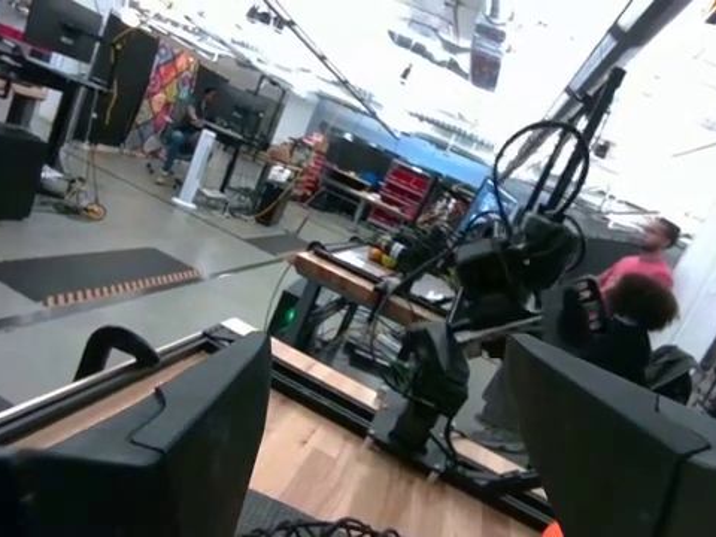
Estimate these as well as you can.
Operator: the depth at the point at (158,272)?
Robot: It's 11.0 feet away.
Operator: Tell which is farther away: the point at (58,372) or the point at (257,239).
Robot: That would be the point at (257,239).
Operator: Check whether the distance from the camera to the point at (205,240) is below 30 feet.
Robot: Yep
